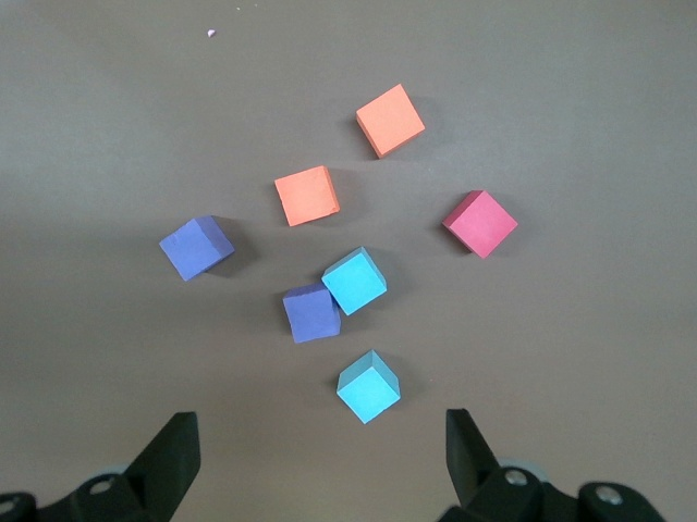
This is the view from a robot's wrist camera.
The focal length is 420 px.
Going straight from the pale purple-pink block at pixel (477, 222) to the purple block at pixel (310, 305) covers 23 centimeters.
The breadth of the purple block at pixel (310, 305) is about 6 centimeters.
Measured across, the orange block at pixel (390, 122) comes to 6 centimeters.
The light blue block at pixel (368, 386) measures 7 centimeters across.
